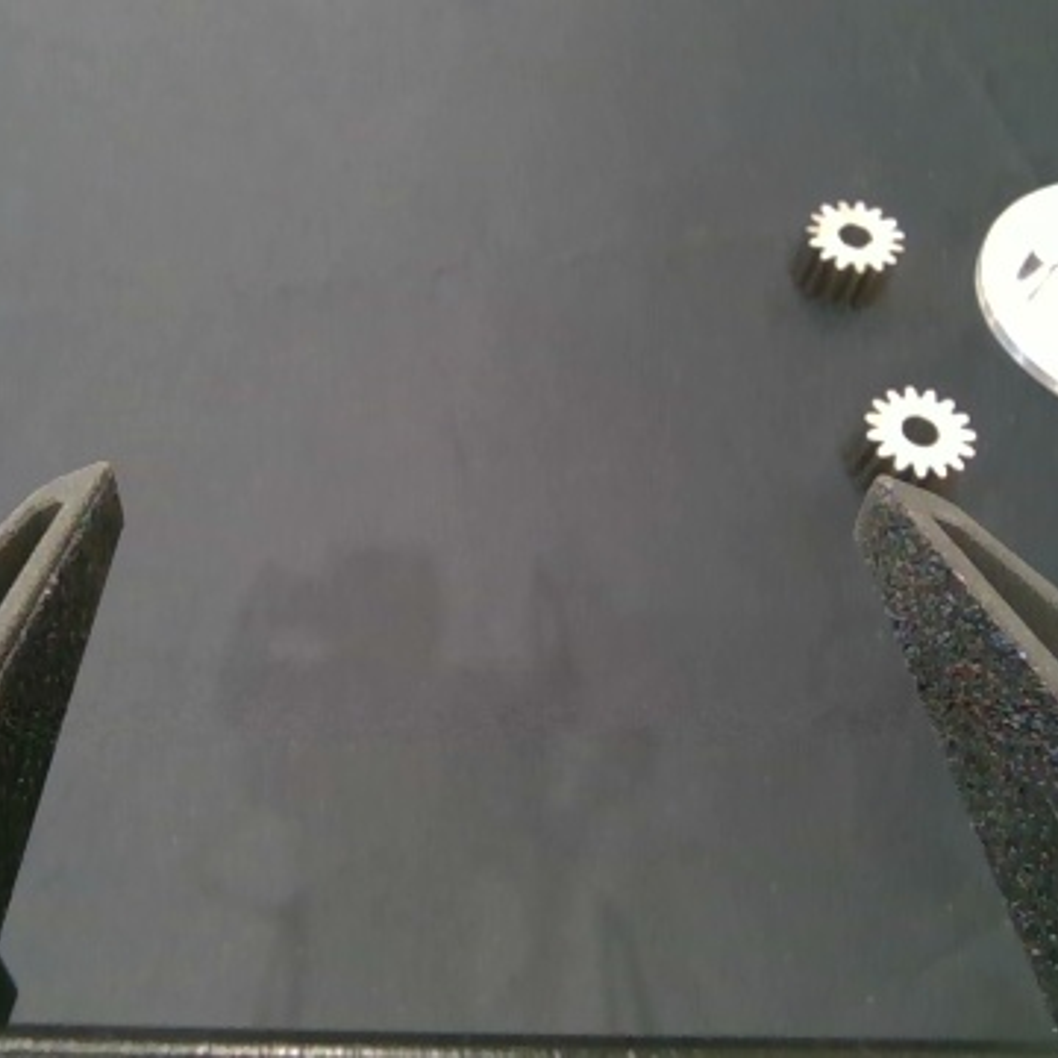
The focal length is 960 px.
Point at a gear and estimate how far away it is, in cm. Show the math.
Pixel: (839, 268)
Endpoints: (828, 300), (867, 208)
Apparent span = √((867 − 828)² + (300 − 208)²) = 100 px
Real span ≈ 4.4 cm
Distance = focal length × real span / apparent span = 960 × 4.4 / 100 = 42.2 cm
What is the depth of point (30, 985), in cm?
31.8
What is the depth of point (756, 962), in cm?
31.7
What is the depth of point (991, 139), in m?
0.48
